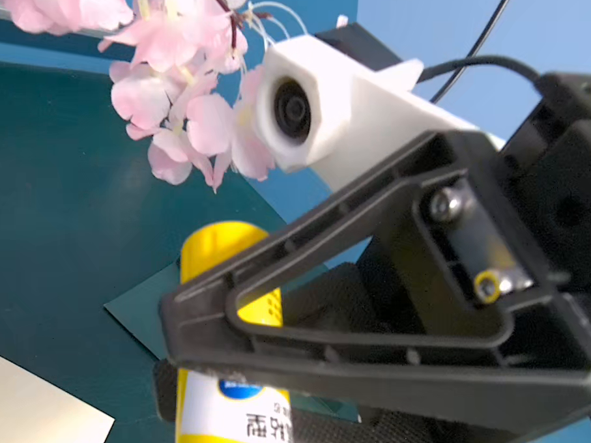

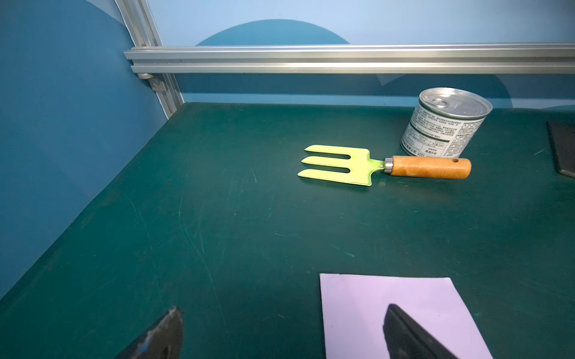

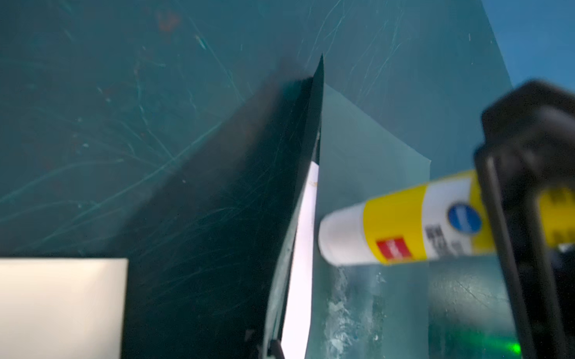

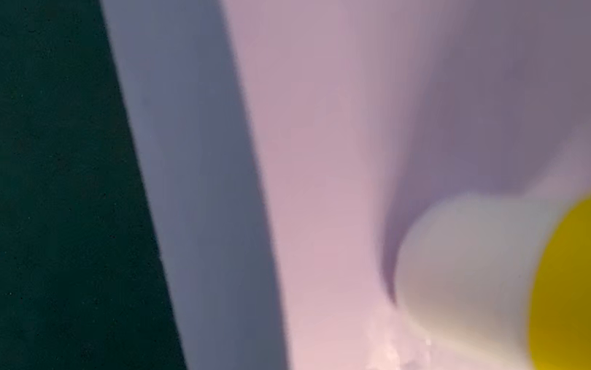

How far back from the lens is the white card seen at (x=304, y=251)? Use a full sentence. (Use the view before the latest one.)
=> The white card seen at (x=304, y=251) has a depth from the camera of 11.7 centimeters.
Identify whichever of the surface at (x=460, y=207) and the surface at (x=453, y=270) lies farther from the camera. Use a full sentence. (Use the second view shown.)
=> Of the surface at (x=460, y=207) and the surface at (x=453, y=270), the one farther from the camera is the surface at (x=460, y=207).
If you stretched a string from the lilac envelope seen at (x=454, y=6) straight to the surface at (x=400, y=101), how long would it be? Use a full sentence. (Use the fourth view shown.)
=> The distance separating the lilac envelope seen at (x=454, y=6) and the surface at (x=400, y=101) is roughly 1.4 centimeters.
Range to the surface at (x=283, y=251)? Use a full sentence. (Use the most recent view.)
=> The depth of the surface at (x=283, y=251) is 7.5 centimeters.
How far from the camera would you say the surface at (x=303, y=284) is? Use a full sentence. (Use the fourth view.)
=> The surface at (x=303, y=284) has a depth from the camera of 7.8 centimeters.
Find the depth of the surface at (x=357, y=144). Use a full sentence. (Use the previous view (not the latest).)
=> The surface at (x=357, y=144) lies at roughly 15.3 centimeters from the camera.
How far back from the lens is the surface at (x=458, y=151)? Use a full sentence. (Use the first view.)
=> In camera coordinates, the surface at (x=458, y=151) has a depth of 12.2 centimeters.
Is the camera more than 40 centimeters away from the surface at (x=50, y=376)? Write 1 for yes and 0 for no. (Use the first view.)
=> 0
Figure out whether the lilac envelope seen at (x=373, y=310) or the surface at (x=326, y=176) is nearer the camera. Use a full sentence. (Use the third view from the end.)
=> Of the surface at (x=326, y=176) and the lilac envelope seen at (x=373, y=310), the camera is closer to the lilac envelope seen at (x=373, y=310).
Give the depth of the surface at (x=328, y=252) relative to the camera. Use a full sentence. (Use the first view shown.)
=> The picture puts the surface at (x=328, y=252) at a depth of 10.9 centimeters.
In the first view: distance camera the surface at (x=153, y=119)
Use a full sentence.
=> The surface at (x=153, y=119) has a depth from the camera of 19.0 centimeters.
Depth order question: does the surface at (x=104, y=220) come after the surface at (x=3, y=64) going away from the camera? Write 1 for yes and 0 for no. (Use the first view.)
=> 0
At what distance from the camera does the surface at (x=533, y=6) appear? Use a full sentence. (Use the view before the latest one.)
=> The z-distance from the camera to the surface at (x=533, y=6) is 32.0 centimeters.
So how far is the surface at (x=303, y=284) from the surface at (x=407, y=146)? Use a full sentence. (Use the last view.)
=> From the surface at (x=303, y=284) to the surface at (x=407, y=146) it is 2.5 centimeters.
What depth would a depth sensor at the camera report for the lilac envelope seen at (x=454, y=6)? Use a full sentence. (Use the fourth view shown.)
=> In camera coordinates, the lilac envelope seen at (x=454, y=6) has a depth of 7.7 centimeters.
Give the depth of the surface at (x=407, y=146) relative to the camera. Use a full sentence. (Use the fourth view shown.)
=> The estimated depth of the surface at (x=407, y=146) from the camera is 7.8 centimeters.
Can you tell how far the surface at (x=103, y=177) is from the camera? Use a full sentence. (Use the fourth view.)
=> The depth at the surface at (x=103, y=177) is 6.2 centimeters.
